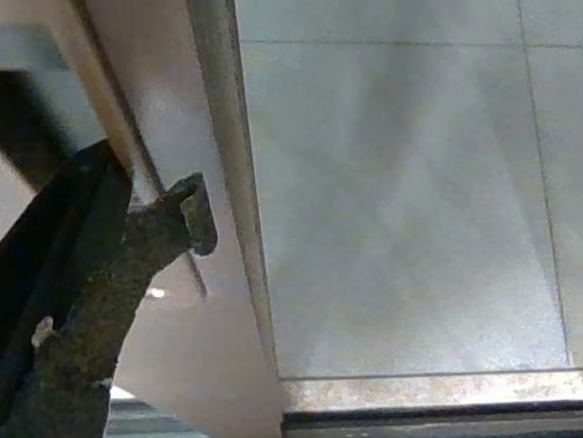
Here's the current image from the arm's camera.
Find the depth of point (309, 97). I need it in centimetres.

131.9 cm

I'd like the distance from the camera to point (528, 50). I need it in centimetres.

132.9 cm

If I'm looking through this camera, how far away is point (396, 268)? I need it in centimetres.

123.6 cm

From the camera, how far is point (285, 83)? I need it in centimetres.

132.9 cm

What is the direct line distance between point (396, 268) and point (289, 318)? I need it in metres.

0.193 m

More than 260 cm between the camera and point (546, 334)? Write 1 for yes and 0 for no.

0

